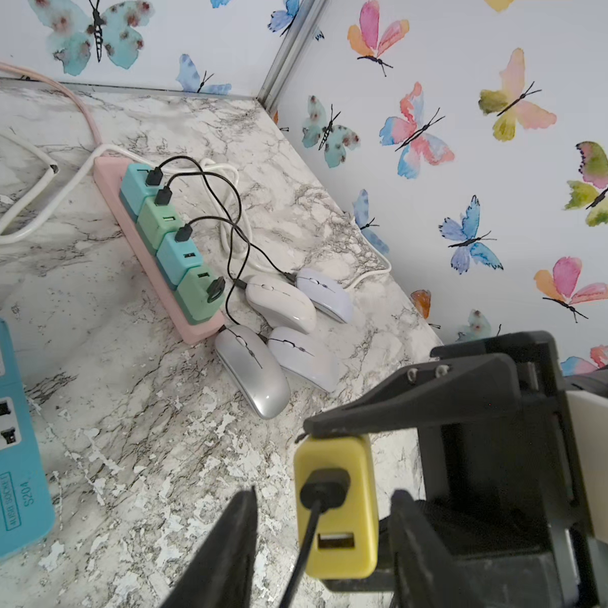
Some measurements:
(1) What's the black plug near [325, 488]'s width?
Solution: 1.5 cm
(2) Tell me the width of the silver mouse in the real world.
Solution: 5.2 cm
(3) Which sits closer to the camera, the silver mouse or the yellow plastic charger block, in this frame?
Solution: the yellow plastic charger block
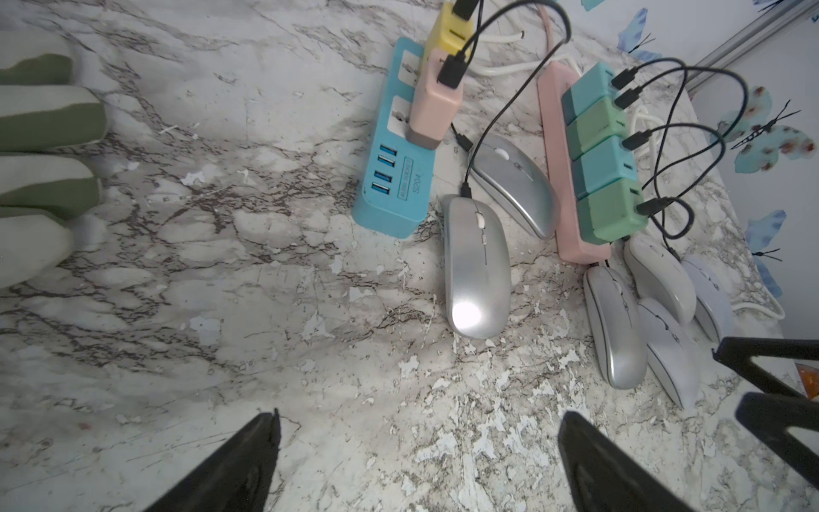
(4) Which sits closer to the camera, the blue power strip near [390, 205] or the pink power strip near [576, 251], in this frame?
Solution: the blue power strip
